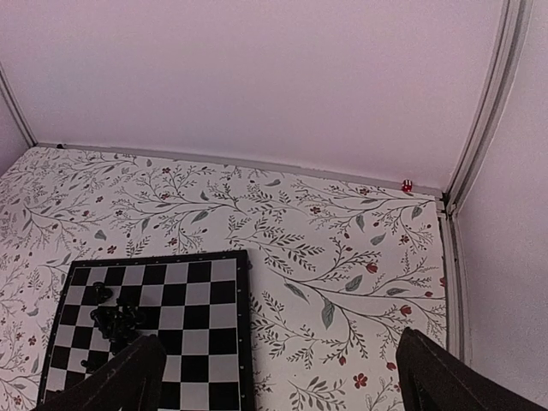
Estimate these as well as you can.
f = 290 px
distance from fingertips to the chessboard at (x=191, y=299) (centimetres): 26.8
